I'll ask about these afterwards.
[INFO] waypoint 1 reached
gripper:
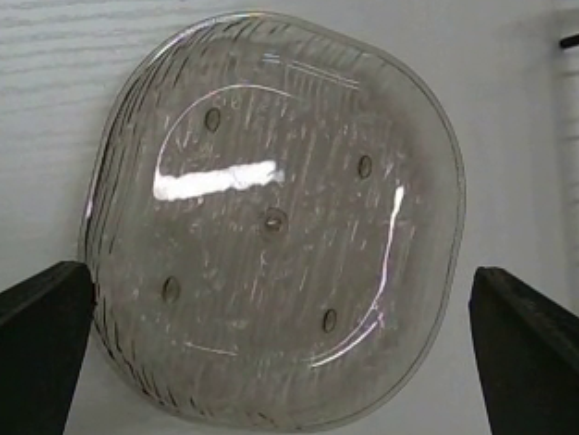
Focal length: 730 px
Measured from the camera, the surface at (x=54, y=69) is 242 mm away.
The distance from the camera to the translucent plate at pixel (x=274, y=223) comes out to 275 mm.
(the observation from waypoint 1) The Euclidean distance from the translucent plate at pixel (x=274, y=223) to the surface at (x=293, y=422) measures 75 mm.
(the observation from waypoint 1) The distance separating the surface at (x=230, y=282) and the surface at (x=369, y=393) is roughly 71 mm.
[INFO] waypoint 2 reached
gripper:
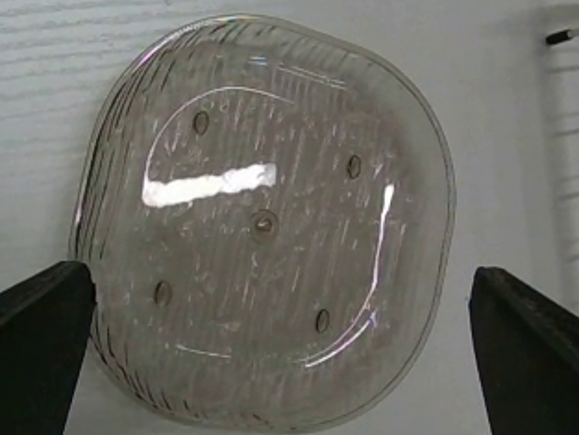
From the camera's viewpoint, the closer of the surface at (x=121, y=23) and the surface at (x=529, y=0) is the surface at (x=121, y=23).
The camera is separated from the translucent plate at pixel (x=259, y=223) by 275 mm.
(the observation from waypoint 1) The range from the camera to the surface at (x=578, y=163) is 342 mm.
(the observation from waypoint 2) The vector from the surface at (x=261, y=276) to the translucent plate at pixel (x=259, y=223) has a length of 20 mm.
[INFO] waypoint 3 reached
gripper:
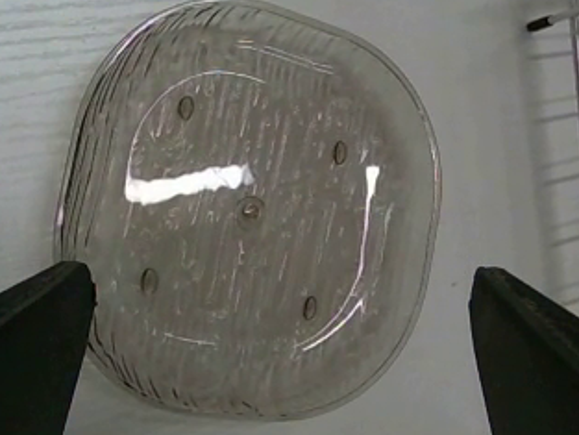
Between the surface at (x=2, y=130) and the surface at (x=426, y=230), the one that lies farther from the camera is the surface at (x=426, y=230).
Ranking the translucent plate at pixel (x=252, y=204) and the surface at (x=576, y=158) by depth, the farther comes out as the surface at (x=576, y=158).
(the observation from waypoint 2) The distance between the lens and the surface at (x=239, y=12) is 271 mm.
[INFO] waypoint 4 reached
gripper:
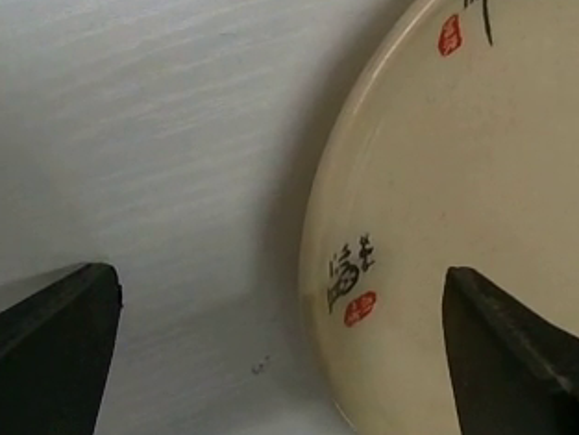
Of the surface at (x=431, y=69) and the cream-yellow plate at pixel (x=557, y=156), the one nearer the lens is the surface at (x=431, y=69).
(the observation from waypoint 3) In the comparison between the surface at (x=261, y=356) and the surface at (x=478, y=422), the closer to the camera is the surface at (x=261, y=356).
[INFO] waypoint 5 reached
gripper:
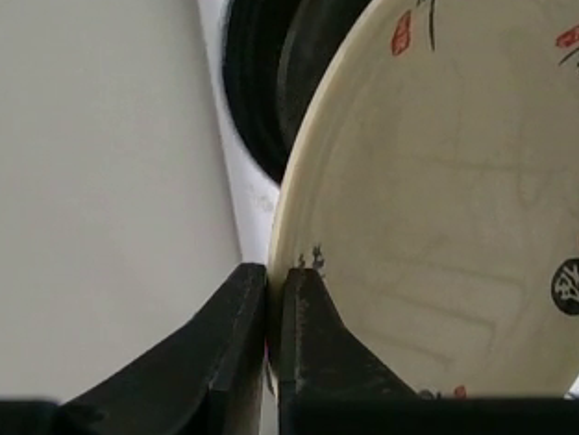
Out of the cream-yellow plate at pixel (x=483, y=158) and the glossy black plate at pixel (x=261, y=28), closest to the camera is the cream-yellow plate.
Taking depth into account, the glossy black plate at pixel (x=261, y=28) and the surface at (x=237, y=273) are 129 mm apart.
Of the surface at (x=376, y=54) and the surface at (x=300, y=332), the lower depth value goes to the surface at (x=300, y=332).
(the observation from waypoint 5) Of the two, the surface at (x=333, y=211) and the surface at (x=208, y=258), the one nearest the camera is the surface at (x=333, y=211).
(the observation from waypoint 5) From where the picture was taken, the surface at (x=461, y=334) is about 196 mm away.
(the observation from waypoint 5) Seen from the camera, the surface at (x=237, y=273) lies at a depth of 138 mm.
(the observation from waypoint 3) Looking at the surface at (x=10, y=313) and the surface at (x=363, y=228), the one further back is the surface at (x=363, y=228).
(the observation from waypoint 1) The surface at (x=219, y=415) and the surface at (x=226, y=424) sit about 5 mm from each other.
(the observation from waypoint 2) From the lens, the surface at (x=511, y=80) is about 327 mm away.
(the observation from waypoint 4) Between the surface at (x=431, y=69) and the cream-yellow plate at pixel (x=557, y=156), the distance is 52 mm.
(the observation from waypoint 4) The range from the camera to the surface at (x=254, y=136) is 156 mm.
